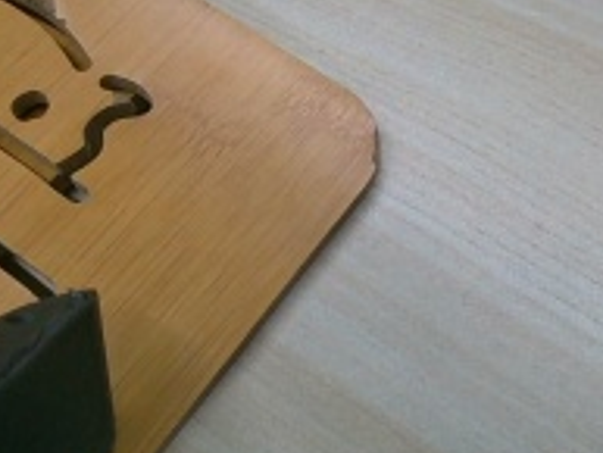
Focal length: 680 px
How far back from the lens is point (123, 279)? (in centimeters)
10.8 cm
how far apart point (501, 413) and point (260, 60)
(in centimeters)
7.4 cm
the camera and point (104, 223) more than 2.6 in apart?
Yes
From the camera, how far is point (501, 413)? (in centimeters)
9.7 cm
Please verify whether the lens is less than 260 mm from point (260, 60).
Yes
